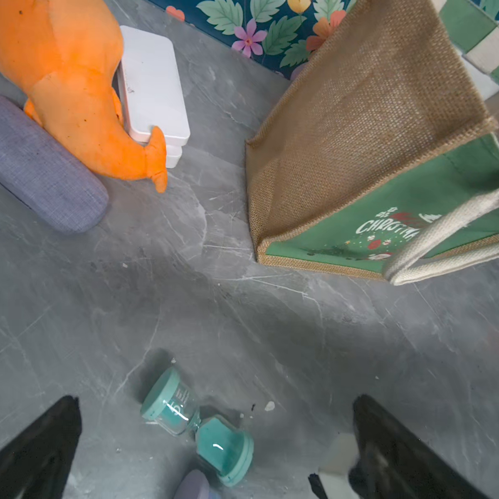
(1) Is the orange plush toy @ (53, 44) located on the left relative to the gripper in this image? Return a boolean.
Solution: True
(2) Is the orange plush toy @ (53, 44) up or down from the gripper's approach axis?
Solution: Up.
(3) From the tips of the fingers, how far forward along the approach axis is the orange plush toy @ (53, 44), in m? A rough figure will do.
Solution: 0.23 meters.
